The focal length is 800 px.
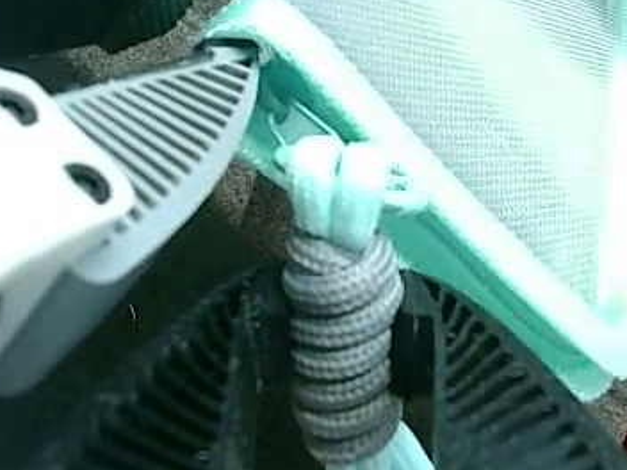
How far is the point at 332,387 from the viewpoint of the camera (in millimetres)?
136

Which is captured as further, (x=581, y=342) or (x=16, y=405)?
(x=16, y=405)

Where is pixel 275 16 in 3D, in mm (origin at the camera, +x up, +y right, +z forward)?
(45, -8, 164)

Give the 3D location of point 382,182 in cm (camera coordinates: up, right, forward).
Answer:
(0.8, 1.1, 12.7)

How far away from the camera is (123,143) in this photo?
0.12 m

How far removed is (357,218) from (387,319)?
1.8 cm

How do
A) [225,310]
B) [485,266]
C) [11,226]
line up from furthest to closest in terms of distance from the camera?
1. [485,266]
2. [225,310]
3. [11,226]

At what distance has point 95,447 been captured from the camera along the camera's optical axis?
0.316 ft

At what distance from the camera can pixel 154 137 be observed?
0.408 feet

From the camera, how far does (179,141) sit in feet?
0.42

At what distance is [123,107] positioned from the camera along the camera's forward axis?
124 millimetres

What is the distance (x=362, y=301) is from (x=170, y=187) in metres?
0.04

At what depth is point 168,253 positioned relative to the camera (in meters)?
0.30

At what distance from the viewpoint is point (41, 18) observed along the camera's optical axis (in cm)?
16.2

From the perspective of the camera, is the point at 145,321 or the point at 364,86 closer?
the point at 364,86

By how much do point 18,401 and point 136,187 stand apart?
0.22 m

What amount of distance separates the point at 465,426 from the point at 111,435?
4.2 cm
